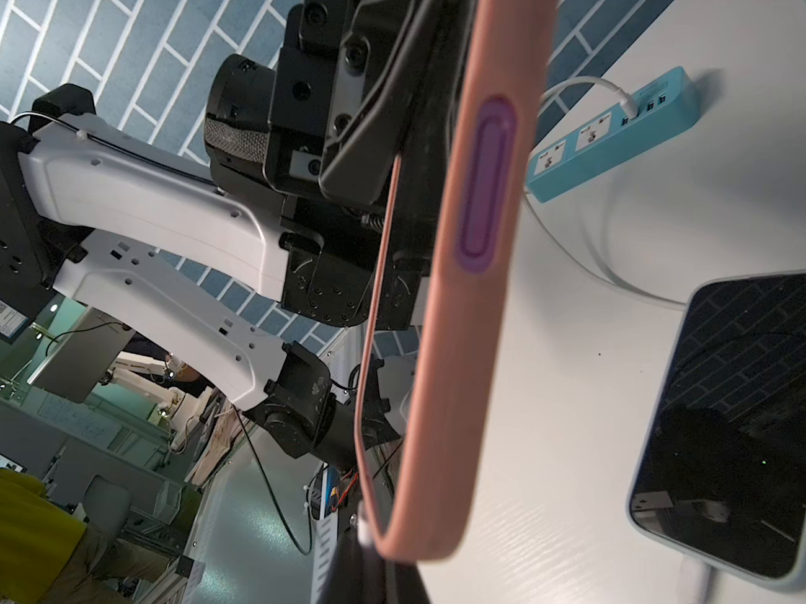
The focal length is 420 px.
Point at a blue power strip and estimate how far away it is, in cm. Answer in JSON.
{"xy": [614, 136], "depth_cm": 38.4}
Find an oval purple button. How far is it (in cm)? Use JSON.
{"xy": [477, 242], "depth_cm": 5.6}
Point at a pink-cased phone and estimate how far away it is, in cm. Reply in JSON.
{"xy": [428, 510], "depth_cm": 6.0}
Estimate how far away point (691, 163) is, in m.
0.339
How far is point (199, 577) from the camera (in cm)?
64.8
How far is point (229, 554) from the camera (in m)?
0.613
